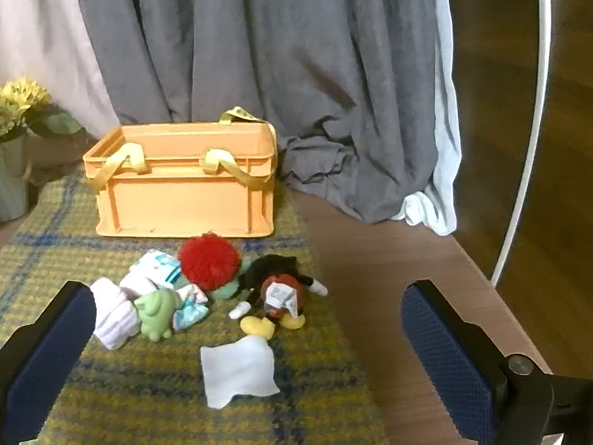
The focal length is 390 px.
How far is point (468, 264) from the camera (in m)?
0.506
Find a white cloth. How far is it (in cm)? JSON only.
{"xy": [236, 369], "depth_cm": 34.0}
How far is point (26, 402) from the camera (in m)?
0.061
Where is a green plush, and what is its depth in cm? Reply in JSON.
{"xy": [156, 309], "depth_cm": 37.8}
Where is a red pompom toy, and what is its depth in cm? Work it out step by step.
Location: (208, 261)
Edges: (183, 244), (234, 278)
Size in pixels = sqrt((234 - 183)**2 + (278 - 244)**2) = 61 px
Actual size ~ 7.5 cm
Depth = focal length * actual size / size in pixels = 390 * 7.5 / 61 = 48.0 cm
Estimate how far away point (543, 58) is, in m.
0.336
